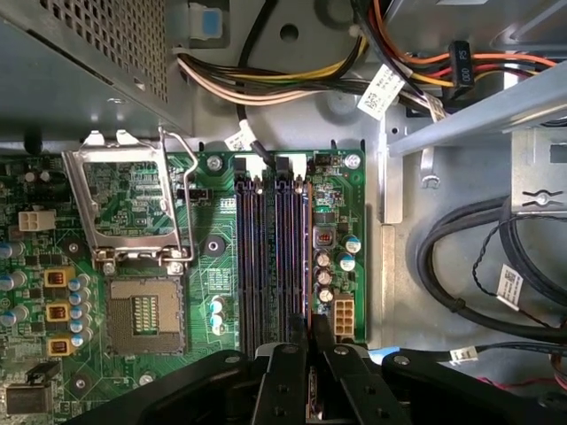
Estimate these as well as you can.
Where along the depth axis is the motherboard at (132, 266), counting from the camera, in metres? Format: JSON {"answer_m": 0.184}
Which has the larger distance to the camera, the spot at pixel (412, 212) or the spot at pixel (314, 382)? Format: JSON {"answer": "spot at pixel (412, 212)"}
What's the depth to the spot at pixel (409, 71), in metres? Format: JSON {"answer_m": 0.149}
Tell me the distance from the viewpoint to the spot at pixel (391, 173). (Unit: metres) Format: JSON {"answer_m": 0.187}
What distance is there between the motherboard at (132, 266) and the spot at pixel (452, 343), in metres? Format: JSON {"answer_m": 0.186}
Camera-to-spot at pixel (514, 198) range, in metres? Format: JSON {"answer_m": 0.142}
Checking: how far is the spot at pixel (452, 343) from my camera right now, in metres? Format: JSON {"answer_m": 0.204}
